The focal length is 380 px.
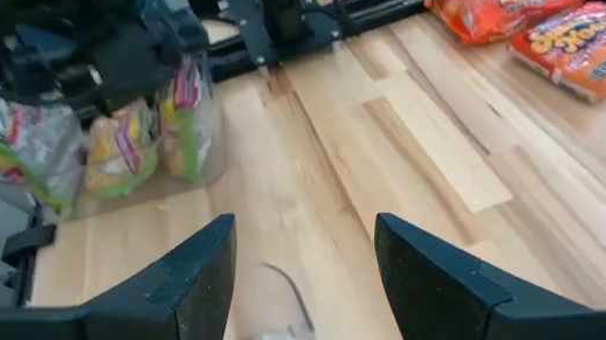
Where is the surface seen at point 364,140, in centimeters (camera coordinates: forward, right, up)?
(42.3, 6.6, 3.2)

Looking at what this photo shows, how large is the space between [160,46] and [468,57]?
364 millimetres

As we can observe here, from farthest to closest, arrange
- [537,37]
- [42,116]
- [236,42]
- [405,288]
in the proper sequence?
[236,42] > [537,37] > [42,116] > [405,288]

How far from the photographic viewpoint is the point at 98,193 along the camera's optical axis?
0.402m

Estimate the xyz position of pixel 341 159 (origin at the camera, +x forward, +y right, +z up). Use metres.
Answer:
(0.412, 0.040, 0.011)

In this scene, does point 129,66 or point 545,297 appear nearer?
point 545,297

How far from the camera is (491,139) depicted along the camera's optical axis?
399 mm

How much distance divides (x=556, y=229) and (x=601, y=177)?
0.074 m

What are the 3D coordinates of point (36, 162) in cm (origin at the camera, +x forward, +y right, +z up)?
(36.9, -27.5, 0.7)

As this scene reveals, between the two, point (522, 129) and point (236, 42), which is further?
point (236, 42)

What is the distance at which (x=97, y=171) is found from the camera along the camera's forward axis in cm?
38.5

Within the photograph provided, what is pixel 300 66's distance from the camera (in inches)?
20.51

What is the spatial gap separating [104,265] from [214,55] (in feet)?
1.062

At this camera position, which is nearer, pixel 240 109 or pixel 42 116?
pixel 42 116

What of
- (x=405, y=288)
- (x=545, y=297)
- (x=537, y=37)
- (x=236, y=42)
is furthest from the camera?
(x=236, y=42)

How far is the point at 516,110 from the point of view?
0.417 meters

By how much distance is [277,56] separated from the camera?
19.89 inches

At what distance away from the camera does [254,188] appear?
1.326ft

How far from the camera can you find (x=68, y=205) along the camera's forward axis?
0.407 m

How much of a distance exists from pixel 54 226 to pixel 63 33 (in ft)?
0.768

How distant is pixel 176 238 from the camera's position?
38.0 cm

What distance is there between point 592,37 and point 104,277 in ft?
1.813

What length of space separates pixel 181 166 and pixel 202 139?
39mm
